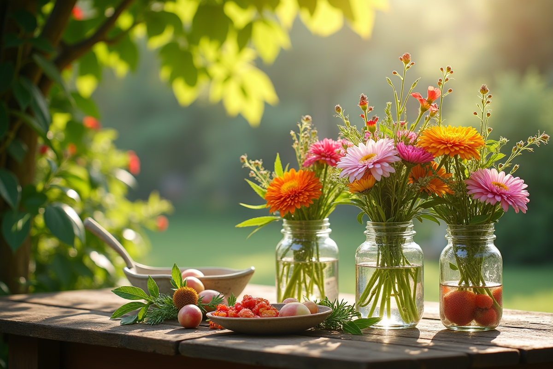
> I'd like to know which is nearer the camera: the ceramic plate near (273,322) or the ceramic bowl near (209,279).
the ceramic plate
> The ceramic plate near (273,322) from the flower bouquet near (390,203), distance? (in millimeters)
225 mm
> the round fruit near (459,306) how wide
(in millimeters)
43 mm
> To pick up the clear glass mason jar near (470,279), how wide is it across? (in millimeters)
78 mm
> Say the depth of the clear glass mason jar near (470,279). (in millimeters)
1086 mm
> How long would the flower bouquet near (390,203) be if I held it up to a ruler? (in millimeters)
349 mm
